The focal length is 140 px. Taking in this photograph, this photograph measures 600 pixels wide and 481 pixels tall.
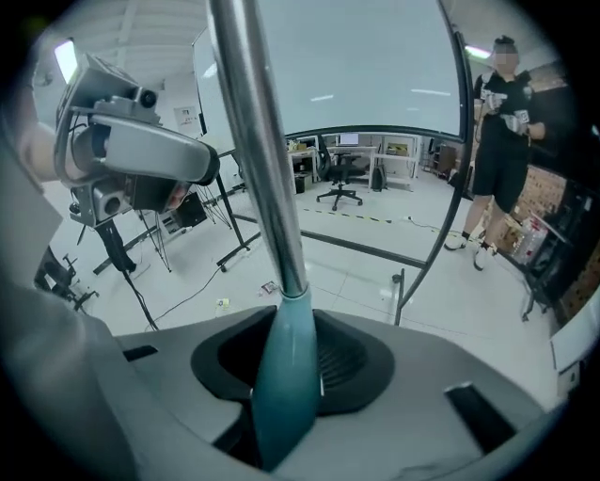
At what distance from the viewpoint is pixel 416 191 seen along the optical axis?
7.021 ft

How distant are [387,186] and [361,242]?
1.933 m

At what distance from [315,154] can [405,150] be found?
1.746m

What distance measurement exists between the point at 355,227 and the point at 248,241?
1051mm

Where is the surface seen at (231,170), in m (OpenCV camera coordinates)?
(-1.623, -1.672, 2.996)

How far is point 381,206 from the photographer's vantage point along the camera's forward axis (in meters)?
1.717

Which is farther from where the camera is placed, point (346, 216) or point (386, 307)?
point (346, 216)

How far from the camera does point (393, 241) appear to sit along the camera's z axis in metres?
1.140

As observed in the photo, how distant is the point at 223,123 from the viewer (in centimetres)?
56.2

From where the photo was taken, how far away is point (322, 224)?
1.491 meters

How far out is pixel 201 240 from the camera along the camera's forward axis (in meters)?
1.534

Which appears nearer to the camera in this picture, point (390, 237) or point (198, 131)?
point (390, 237)

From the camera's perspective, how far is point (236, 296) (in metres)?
0.870

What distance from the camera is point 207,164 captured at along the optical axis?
0.074 m

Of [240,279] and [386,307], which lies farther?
[240,279]

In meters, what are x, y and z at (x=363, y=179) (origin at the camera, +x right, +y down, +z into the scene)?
(1.345, -1.289, 2.732)

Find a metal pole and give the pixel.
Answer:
(252, 141)

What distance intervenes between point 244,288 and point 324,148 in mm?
1614

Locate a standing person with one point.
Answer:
[503,141]
